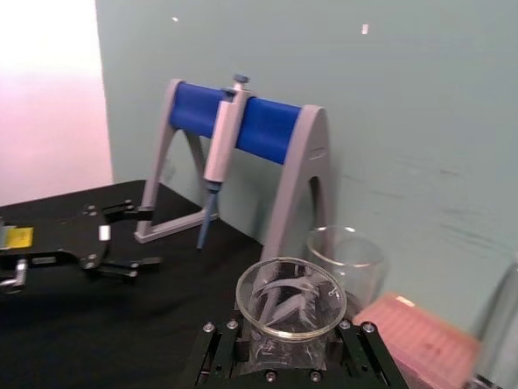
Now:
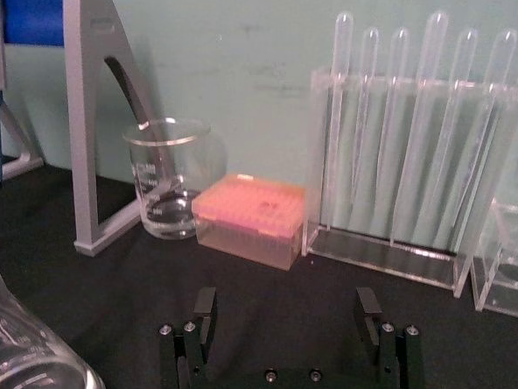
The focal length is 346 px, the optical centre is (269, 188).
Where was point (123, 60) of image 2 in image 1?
[323, 179]
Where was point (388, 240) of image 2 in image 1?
out of view
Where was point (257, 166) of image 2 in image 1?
[419, 292]
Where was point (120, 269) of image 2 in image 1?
hidden
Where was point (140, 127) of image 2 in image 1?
[318, 229]
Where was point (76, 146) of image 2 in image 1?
[269, 245]
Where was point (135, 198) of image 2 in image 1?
hidden
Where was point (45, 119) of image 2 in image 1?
[230, 185]
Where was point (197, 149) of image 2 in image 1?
[370, 272]
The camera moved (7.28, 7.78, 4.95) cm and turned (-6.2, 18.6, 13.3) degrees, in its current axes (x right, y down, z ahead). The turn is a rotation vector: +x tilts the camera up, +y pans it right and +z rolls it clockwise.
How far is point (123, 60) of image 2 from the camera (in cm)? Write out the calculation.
Match in image 1: (323, 179)
Lens distortion: small
Without the rotation = (323, 179) rotated by (6.2, -18.6, -13.3) degrees = (203, 142)
Shift in y = 142 - 60 = 82 px
Pixels from centre = 142 - 188 = -46 px
Depth = (focal length · move down - pixels from centre · move ahead) / shift = (346 · 7.78 - (-46) · 4.95) / 82 = (2691.88 - (-227.7)) / 82 = 2919.58 / 82 = 35.6 cm
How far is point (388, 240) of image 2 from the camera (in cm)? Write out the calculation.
Match in image 1: out of view, so can't triangulate
Estimated depth ≈ 38.9 cm
